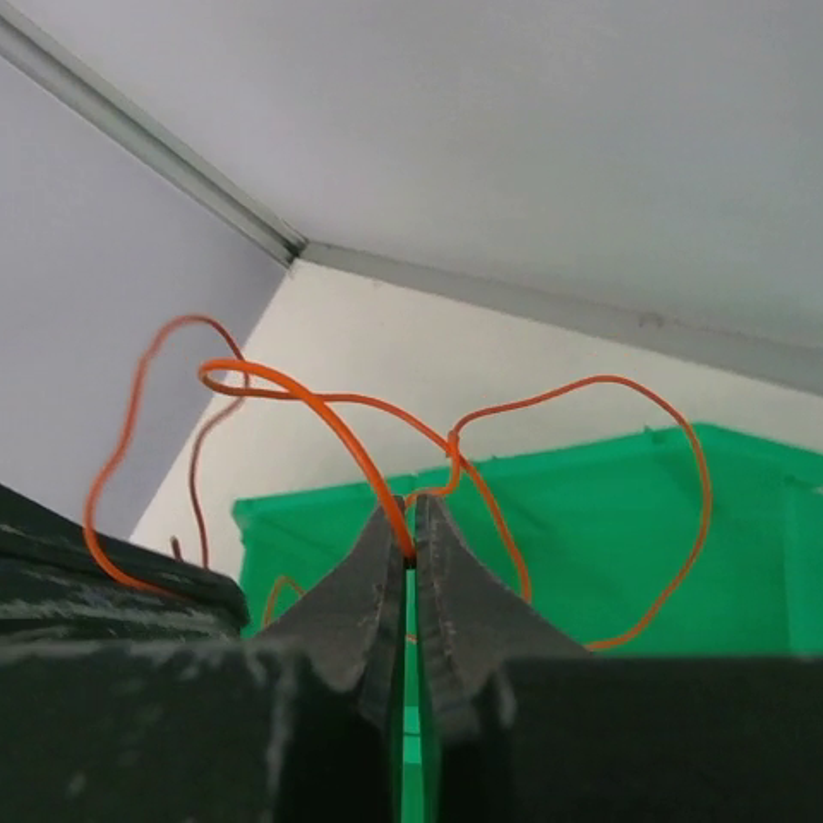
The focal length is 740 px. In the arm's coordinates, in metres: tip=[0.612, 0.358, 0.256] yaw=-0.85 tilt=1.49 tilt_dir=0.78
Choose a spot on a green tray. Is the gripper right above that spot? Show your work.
Green tray: pixel (597, 498)
Where the gripper would land: (754, 711)
Gap right in the image ≈ -0.033 m
Gap up in the image ≈ 0.088 m
Image right, in the arm's axes = (cos(yaw), sin(yaw)) = (cos(-0.85), sin(-0.85)) = (0.660, -0.751)
Image up, in the arm's axes = (-sin(yaw), cos(yaw)) = (0.751, 0.660)
Move = gap right * image right + gap up * image up = -0.033 * (0.660, -0.751) + 0.088 * (0.751, 0.660) = (0.044, 0.083) m
Target = tip + move = (0.612, 0.358) + (0.044, 0.083) = (0.656, 0.441) m
Length of the move = sqrt(0.044^2 + 0.083^2) = 0.094 m
Lined up (within 0.02 m)? 0.094 >= 0.02, so no
